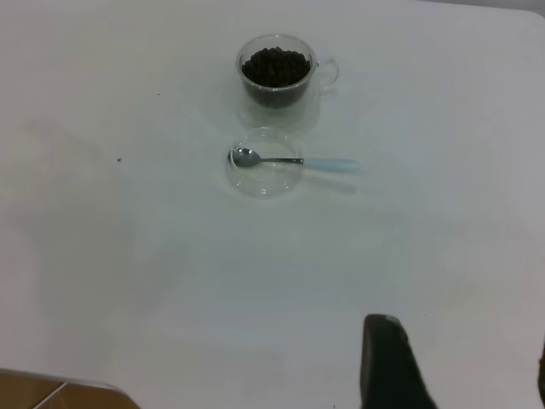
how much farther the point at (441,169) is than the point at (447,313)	8 centimetres.
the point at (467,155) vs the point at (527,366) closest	The point at (527,366).
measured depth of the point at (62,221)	53 centimetres.
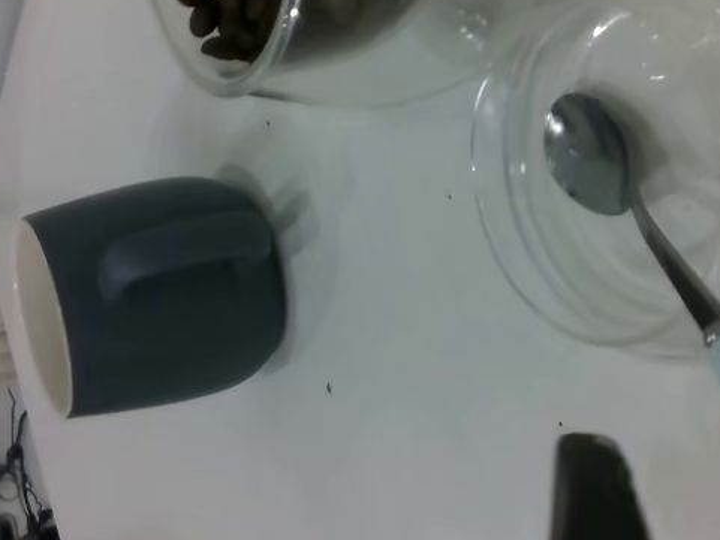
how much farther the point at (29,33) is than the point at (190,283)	31 centimetres.
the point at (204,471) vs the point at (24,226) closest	The point at (24,226).
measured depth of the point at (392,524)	34 centimetres.
